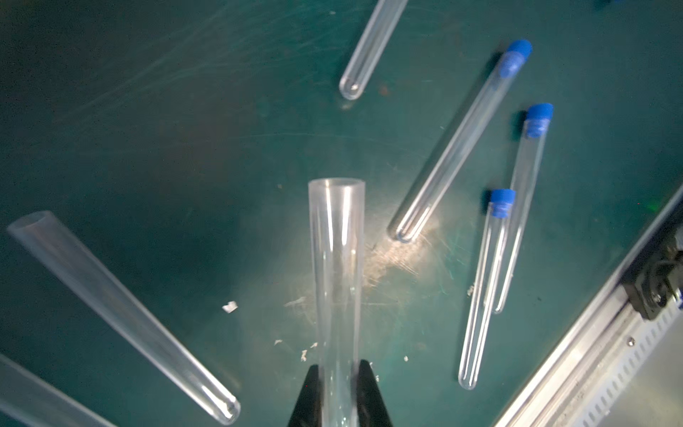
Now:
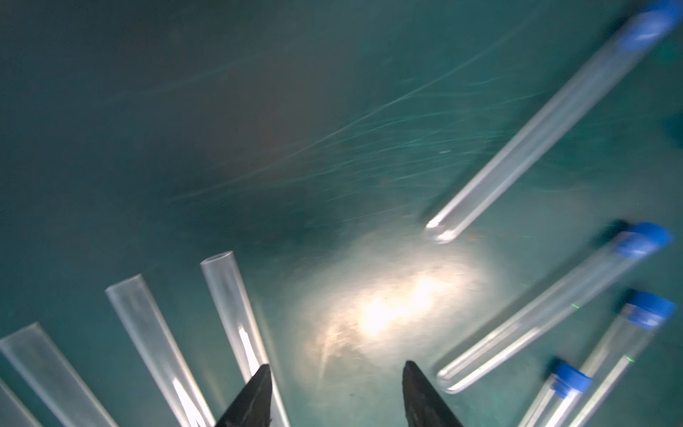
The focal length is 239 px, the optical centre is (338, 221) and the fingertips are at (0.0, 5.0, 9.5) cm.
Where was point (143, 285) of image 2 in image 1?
[55, 221]
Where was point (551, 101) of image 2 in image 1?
out of view
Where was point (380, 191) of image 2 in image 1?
[286, 63]
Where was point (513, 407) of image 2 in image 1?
[468, 247]
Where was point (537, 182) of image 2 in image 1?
[420, 28]
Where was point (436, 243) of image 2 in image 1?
[349, 101]
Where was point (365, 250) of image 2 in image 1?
[291, 126]
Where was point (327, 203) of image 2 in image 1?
[239, 85]
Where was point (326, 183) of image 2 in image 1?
[230, 65]
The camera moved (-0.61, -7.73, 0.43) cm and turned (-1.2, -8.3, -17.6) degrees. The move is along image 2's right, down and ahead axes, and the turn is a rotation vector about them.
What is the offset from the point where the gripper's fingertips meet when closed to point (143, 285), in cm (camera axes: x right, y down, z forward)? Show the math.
Match in image 1: (55, 221)
Lens distortion: small
With the camera's turn undone = (55, 221) rotated by (1.2, 8.3, 17.6) degrees = (137, 147)
Shift in y = 147 - 285 = -138 px
Pixels from centre = 147 - 221 = -74 px
Depth = (focal length * move down - pixels from centre * move ahead) / shift = (239 * (-7.73) - (-74) * 0.43) / (-138) = (-1847.47 - (-31.82)) / (-138) = -1815.65 / (-138) = 13.2 cm
Right of the camera ≈ -10.8 cm
Down from the camera ≈ 3.3 cm
From the fingertips = (right, down, depth) - fingertips = (-10.8, 3.3, 13.2) - (0.0, 5.0, 9.5) = (-10.8, -1.7, 3.7) cm
Between the fingers? no
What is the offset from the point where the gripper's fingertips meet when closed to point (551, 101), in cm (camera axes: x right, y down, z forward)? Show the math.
Match in image 1: out of view, so can't triangulate
Estimated depth ≈ 13.2 cm
Right of the camera ≈ 11.8 cm
Down from the camera ≈ -6.2 cm
From the fingertips = (right, down, depth) - fingertips = (11.8, -6.2, 13.2) - (0.0, 5.0, 9.5) = (11.8, -11.2, 3.7) cm
Between the fingers? no
